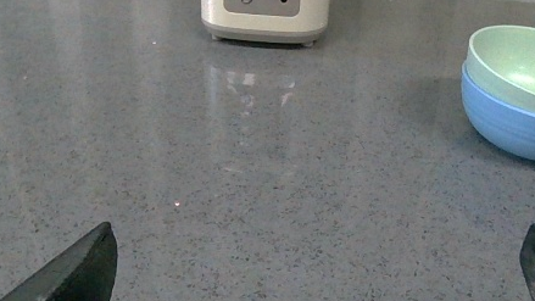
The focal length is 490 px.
Is the blue bowl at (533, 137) left or right of the robot hand? The side of the gripper that the blue bowl is on is the right.
How far does the arm still need to advance before the fingertips are even with the blue bowl? In the pointing direction, the distance still to close between the jaws and the blue bowl is 235 mm.
